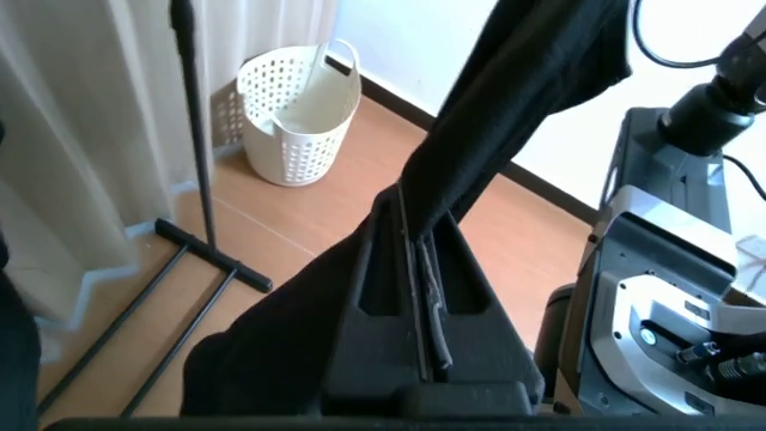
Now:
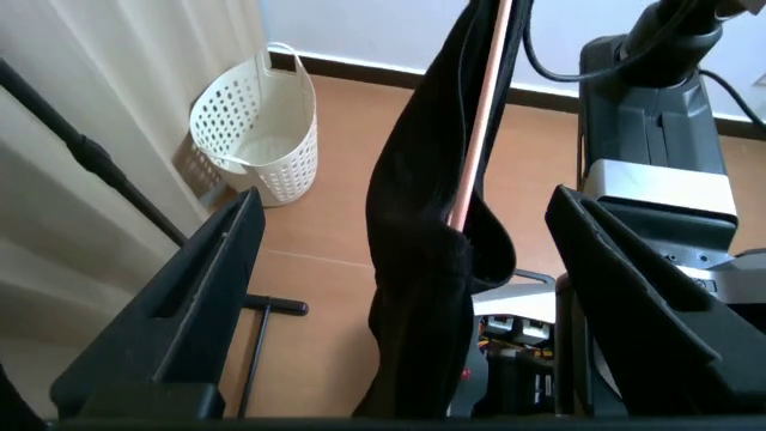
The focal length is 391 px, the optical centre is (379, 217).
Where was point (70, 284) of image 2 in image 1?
[70, 150]
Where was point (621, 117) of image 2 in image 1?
[653, 164]
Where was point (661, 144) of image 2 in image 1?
[682, 196]
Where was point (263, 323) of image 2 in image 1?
[223, 285]
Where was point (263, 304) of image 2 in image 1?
[230, 267]
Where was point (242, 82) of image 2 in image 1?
[297, 62]
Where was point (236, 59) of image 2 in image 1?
[299, 41]
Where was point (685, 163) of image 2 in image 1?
[699, 215]
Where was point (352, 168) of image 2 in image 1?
[361, 180]
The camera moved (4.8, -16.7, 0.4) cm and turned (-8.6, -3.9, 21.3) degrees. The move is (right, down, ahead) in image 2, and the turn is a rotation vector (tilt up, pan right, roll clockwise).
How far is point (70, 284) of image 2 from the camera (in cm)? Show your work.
Same point in image 1: (70, 150)
Lens distortion: small
With the camera's turn undone = (70, 150) rotated by (8.6, 3.9, -21.3) degrees = (93, 204)
Parallax in y = 204 - 284 = -80 px
Pixels from centre = 204 - 217 = -13 px
Depth = (focal length * move down - pixels from centre * move ahead) / parallax = (391 * (-16.7) - (-13) * 0.4) / (-80) = (-6529.7 - (-5.2)) / (-80) = -6524.5 / (-80) = 81.6 cm
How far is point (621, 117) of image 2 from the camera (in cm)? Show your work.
Same point in image 1: (653, 164)
Lens distortion: small
With the camera's turn undone = (653, 164) rotated by (8.6, 3.9, -21.3) degrees = (656, -14)
Parallax in y = -14 - 117 = -131 px
Pixels from centre = -14 - 217 = -231 px
Depth = (focal length * move down - pixels from centre * move ahead) / parallax = (391 * (-16.7) - (-231) * 0.4) / (-131) = (-6529.7 - (-92.4)) / (-131) = -6437.3 / (-131) = 49.1 cm
